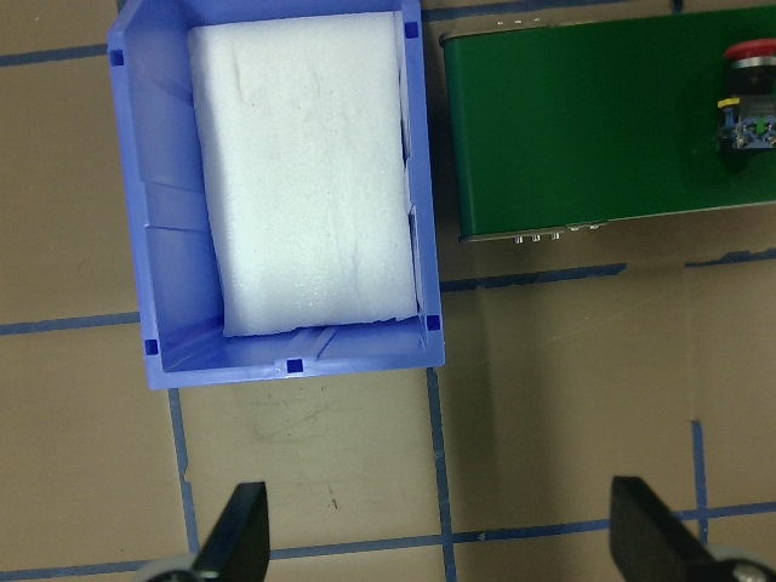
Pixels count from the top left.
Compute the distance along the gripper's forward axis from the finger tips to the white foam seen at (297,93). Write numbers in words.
Thirty-three centimetres
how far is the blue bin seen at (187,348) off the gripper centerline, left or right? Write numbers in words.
Left: seventeen centimetres
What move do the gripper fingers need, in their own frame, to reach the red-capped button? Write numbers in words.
Right: twenty-five centimetres, up: twenty-one centimetres, forward: twenty-nine centimetres
